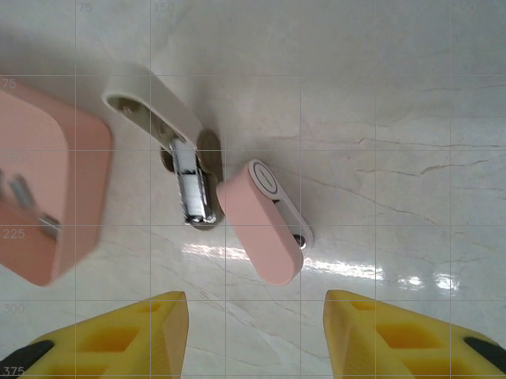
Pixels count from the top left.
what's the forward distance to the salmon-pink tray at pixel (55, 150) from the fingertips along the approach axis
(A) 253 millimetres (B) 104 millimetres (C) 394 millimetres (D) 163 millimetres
D

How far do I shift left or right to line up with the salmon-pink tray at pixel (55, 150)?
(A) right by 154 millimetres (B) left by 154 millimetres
B

